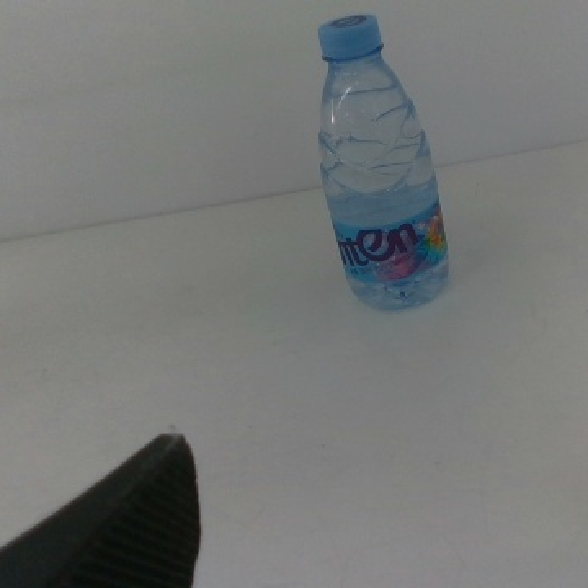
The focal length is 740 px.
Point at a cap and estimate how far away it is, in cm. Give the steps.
Pixel: (351, 40)
Edge pixels: (320, 44), (377, 30)
Size in pixels = sqrt((377 - 320)^2 + (44 - 30)^2) = 59 px
Physical size: about 3.0 cm
Depth = focal length * physical size / size in pixels = 740 * 3.0 / 59 = 37.6 cm
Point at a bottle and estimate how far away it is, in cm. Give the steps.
Pixel: (376, 164)
Edge pixels: (320, 173), (429, 151)
Size in pixels = sqrt((429 - 320)^2 + (173 - 151)^2) = 111 px
Physical size: about 6.4 cm
Depth = focal length * physical size / size in pixels = 740 * 6.4 / 111 = 42.7 cm
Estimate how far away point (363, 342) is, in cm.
44.0
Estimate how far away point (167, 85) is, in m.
0.61
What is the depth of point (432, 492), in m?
0.33
